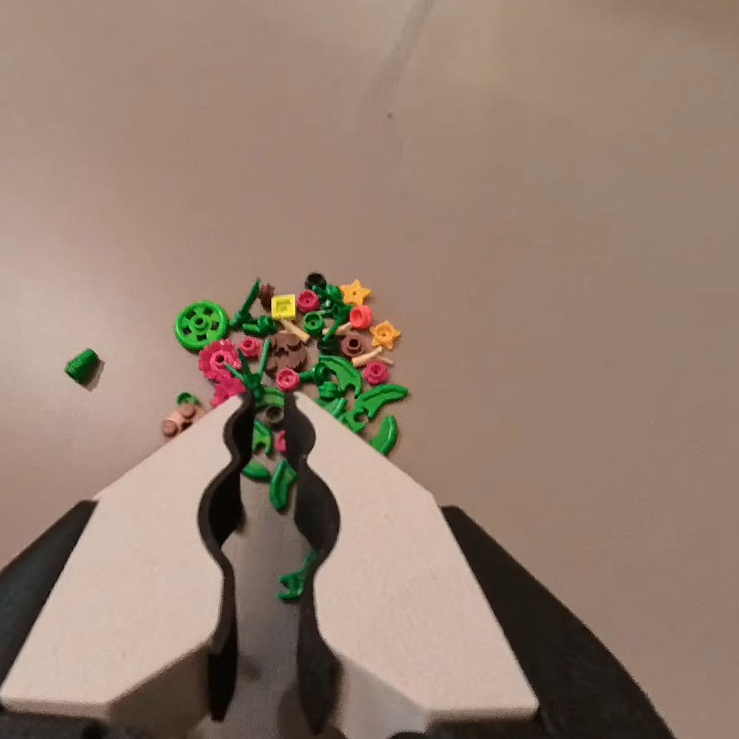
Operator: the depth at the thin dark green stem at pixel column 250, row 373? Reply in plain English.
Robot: Its depth is about 17.3 centimeters.
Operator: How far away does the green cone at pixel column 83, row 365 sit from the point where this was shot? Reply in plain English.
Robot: The depth is 17.5 centimeters.
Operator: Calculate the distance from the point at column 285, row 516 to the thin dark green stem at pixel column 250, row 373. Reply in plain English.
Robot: They're about 4.7 centimeters apart.
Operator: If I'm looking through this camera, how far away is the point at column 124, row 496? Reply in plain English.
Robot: 8.7 centimeters or so.
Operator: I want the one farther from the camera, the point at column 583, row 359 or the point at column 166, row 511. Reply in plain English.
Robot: I think the point at column 583, row 359.
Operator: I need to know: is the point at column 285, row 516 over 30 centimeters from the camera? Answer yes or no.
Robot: No.
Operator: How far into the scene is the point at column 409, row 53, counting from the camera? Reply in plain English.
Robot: It's 24.9 centimeters away.
